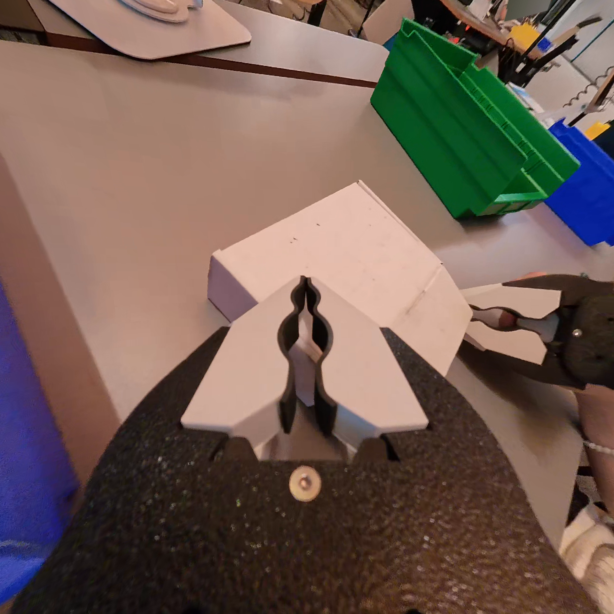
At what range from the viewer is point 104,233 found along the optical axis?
17.4 centimetres

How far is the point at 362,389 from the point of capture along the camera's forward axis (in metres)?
0.074

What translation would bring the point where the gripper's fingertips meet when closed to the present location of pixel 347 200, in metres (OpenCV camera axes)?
(0.032, -0.069, 0.049)

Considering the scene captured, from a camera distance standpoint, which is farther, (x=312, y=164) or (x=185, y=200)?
(x=312, y=164)

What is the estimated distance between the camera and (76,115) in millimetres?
205

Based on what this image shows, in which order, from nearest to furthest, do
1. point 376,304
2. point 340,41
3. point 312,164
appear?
point 376,304, point 312,164, point 340,41

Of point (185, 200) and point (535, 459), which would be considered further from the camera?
point (535, 459)

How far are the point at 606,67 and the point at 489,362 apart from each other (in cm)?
683.1

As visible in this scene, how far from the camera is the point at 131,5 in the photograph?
284mm

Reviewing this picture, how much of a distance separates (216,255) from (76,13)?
32.8 centimetres

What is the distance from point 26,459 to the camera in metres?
0.075

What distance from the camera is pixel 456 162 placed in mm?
356

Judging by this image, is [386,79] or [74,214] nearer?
[74,214]

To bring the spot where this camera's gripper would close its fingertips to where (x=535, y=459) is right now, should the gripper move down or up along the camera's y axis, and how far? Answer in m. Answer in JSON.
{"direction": "down", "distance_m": 0.154}

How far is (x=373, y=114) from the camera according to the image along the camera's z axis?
1.418ft

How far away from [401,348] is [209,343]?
0.066 metres

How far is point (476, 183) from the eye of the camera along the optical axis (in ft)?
1.121

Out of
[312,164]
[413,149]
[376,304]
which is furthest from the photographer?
[413,149]

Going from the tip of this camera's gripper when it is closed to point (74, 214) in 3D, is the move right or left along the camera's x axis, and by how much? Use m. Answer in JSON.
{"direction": "left", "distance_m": 0.155}

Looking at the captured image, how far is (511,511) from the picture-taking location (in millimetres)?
50

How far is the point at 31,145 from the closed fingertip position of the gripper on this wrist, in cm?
21.8

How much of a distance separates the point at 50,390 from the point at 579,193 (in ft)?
2.955

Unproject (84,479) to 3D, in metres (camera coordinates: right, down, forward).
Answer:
(-0.104, 0.081, 0.121)

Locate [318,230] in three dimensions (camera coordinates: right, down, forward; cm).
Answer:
(0.8, -5.2, 17.6)

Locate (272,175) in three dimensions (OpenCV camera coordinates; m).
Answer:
(-0.036, -0.136, 0.266)

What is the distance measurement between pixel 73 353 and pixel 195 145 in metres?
0.206

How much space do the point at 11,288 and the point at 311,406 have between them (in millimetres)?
187
